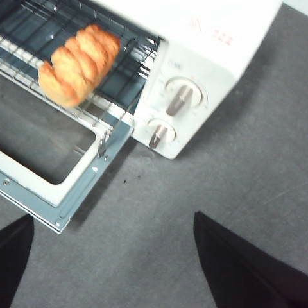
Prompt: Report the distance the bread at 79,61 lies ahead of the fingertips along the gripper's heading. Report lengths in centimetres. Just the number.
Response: 22.6

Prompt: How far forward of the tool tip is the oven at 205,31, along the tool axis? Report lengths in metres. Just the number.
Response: 0.152

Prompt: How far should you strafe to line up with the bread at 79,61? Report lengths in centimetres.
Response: 3.8 to the left

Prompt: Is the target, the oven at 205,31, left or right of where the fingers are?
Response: right

